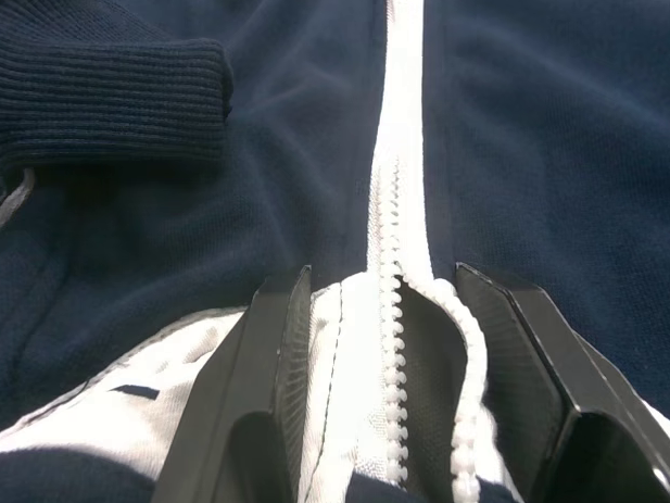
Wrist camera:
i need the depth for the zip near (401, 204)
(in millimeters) Roughly 110 mm from the viewpoint.
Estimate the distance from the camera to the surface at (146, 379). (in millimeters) Depth: 85 mm.
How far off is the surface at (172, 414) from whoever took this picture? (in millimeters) Approximately 77 mm.
